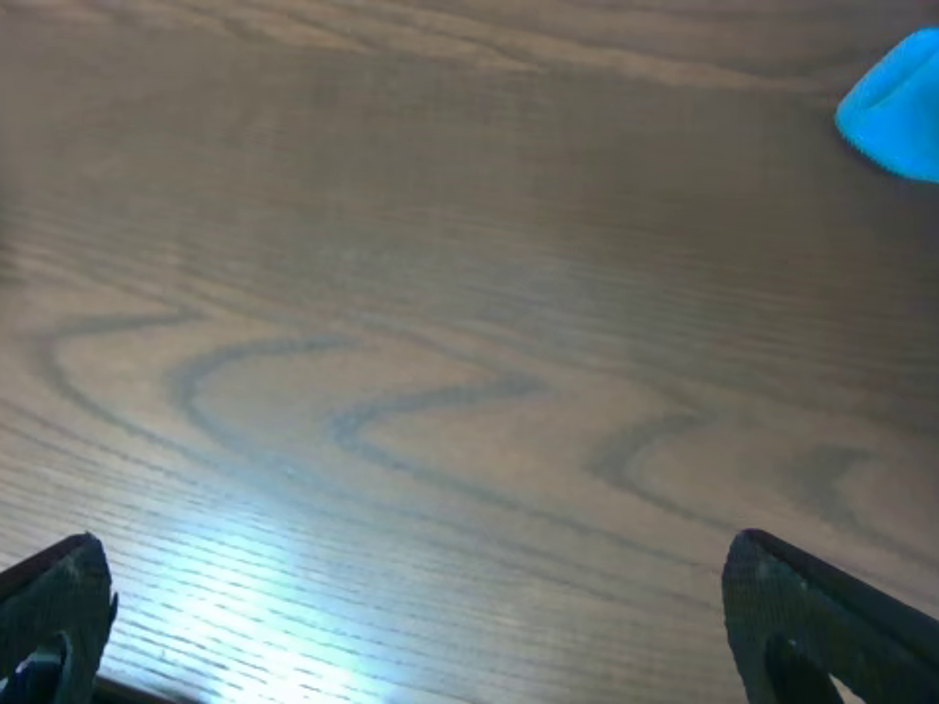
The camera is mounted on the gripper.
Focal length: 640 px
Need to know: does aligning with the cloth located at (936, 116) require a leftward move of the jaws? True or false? false
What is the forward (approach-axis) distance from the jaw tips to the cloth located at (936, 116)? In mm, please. 249 mm more.
